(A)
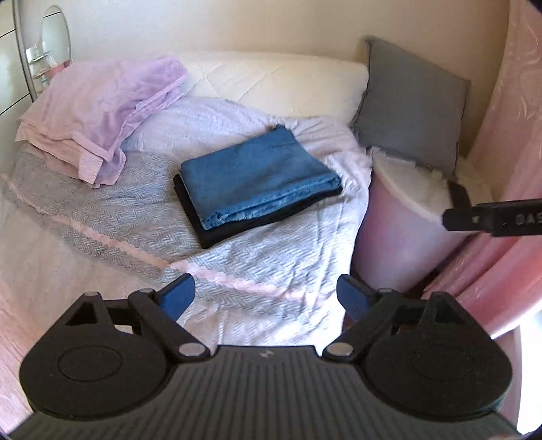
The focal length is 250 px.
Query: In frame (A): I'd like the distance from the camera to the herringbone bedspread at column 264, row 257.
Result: roughly 483mm
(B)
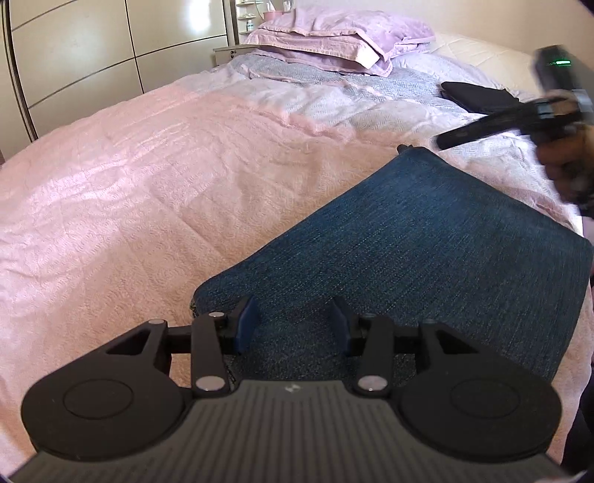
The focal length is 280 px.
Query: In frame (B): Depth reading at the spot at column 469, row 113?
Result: roughly 569mm
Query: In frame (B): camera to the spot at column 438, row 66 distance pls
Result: roughly 784mm
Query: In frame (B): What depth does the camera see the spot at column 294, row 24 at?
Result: roughly 979mm
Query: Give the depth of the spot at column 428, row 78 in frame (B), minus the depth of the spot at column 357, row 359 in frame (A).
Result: 685mm
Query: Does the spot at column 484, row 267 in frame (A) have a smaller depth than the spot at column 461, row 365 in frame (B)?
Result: no
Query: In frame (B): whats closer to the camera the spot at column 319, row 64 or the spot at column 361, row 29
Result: the spot at column 361, row 29
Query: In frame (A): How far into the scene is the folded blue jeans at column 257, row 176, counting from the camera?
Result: roughly 572mm
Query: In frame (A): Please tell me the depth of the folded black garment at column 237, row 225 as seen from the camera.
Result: roughly 510mm
